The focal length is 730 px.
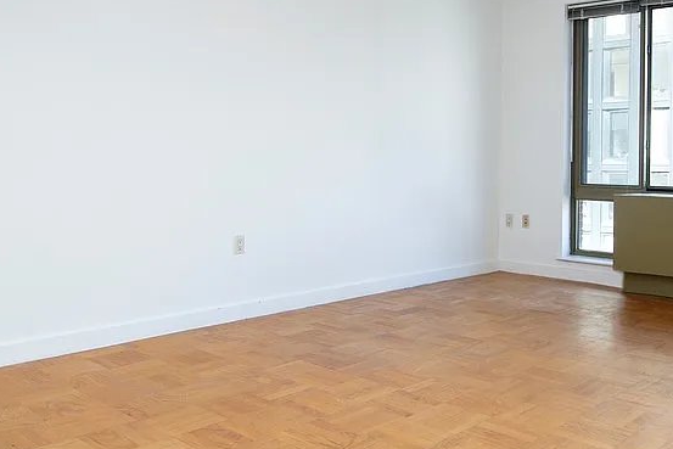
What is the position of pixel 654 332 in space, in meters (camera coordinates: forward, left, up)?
(4.29, -1.91, -0.65)

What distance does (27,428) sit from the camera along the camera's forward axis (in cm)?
285

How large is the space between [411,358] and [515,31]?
390cm

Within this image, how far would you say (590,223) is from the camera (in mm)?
6301

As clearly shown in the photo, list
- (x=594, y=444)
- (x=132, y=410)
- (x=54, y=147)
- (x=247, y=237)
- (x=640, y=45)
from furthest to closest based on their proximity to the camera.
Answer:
(x=640, y=45) → (x=247, y=237) → (x=54, y=147) → (x=132, y=410) → (x=594, y=444)

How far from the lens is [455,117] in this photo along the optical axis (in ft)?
20.5

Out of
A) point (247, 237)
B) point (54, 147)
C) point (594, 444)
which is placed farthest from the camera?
point (247, 237)

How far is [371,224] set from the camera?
5541 mm

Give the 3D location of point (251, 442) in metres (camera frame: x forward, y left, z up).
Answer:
(2.68, 0.30, -0.77)

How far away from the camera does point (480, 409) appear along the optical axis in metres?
2.97

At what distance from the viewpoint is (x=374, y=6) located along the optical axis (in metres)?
5.46

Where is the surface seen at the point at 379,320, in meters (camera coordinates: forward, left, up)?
(4.67, -0.28, -0.60)

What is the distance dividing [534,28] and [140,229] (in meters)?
4.03

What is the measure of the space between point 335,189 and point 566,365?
2222 millimetres

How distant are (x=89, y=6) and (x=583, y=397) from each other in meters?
3.12

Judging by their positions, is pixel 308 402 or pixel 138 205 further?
pixel 138 205

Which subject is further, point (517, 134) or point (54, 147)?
point (517, 134)

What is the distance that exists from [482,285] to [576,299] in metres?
0.85

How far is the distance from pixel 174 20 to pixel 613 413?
10.2 feet

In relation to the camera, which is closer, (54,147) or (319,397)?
(319,397)

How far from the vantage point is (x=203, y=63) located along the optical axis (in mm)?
4408

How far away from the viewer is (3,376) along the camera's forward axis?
3.54m

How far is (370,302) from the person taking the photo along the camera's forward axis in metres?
5.26
